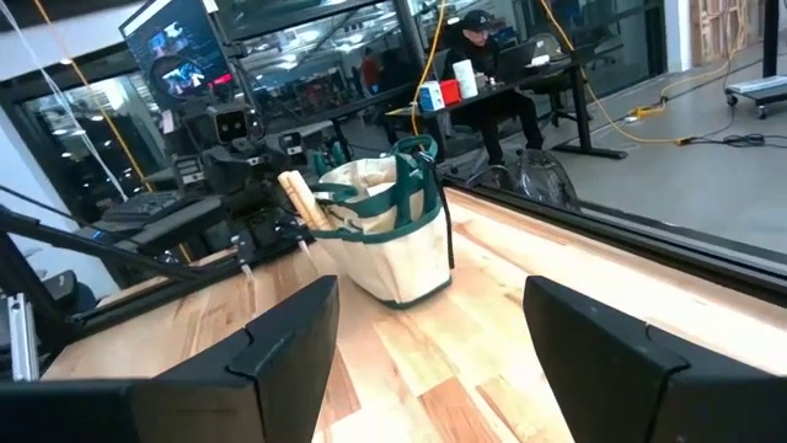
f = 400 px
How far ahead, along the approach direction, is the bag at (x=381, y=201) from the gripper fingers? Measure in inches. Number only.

11.7

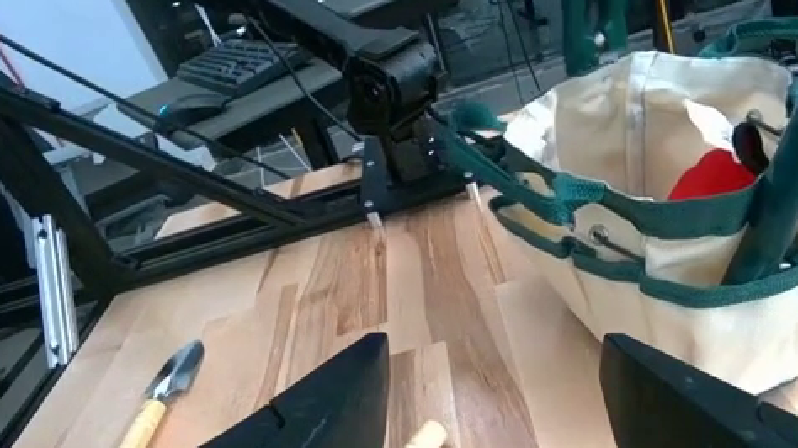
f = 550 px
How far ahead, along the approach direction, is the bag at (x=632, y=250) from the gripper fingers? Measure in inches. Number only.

5.5

